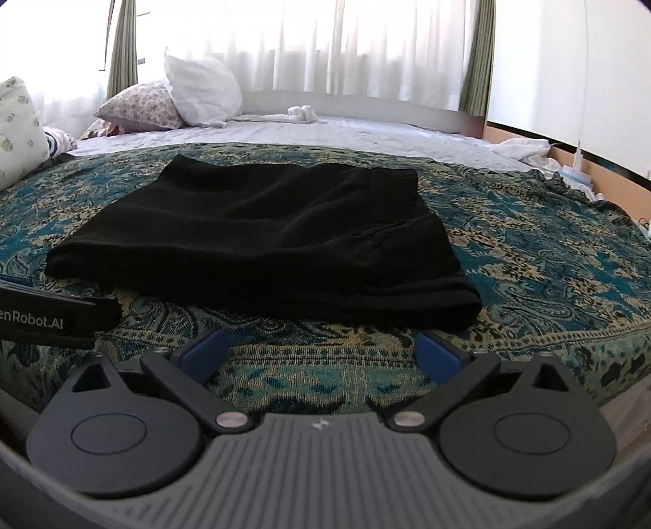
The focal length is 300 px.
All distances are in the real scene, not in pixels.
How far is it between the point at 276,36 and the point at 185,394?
1.85 meters

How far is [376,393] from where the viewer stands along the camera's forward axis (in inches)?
4.98

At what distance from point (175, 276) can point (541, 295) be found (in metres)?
0.27

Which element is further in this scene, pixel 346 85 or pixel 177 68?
pixel 346 85

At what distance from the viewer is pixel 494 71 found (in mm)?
1273

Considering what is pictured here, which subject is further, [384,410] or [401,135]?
[401,135]

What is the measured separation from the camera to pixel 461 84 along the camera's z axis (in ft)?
4.88

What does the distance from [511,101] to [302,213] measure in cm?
155.5

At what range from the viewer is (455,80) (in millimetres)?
1484

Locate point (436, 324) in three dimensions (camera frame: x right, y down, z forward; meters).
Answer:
(0.065, 0.037, 0.162)

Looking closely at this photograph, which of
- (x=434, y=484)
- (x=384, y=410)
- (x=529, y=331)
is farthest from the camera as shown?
(x=529, y=331)

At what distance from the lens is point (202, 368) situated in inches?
3.94

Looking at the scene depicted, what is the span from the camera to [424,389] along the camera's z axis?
0.13 metres

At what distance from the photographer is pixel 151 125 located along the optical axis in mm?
977

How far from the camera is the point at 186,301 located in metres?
0.17

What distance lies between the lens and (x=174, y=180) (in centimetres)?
32.9

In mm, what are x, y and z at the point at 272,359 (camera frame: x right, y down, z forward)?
(-24, 49, 141)

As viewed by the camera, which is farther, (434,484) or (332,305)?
(332,305)

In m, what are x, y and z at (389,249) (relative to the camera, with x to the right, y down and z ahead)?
(0.042, -0.006, 0.188)

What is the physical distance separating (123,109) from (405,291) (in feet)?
4.28

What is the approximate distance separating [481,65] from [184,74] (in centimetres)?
160.6

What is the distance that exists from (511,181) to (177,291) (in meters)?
0.69

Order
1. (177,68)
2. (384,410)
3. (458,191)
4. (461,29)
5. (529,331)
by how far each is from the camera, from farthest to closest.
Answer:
(461,29), (177,68), (458,191), (529,331), (384,410)
